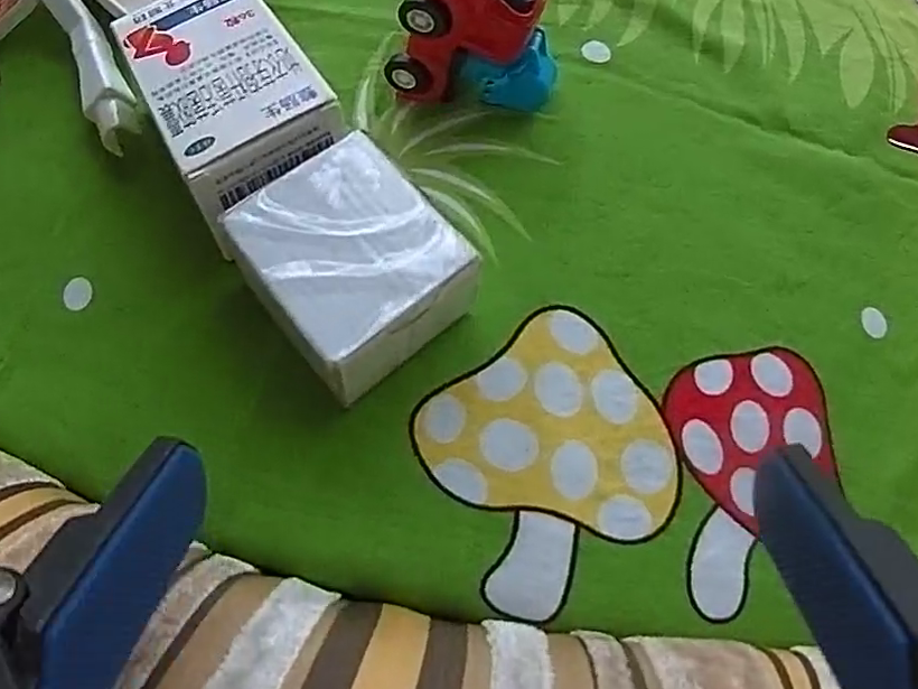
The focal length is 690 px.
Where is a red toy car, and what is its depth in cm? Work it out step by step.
Position in the image: (474, 16)
Endpoints: (402, 1), (537, 26)
Size in the image = sqrt((537 - 402)**2 + (26 - 1)**2) = 137 px
Physical size ~ 3.6 cm
Depth = focal length * physical size / size in the image = 690 * 3.6 / 137 = 18.1 cm
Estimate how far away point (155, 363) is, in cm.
15.9
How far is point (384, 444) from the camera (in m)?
0.155
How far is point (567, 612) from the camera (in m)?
0.139
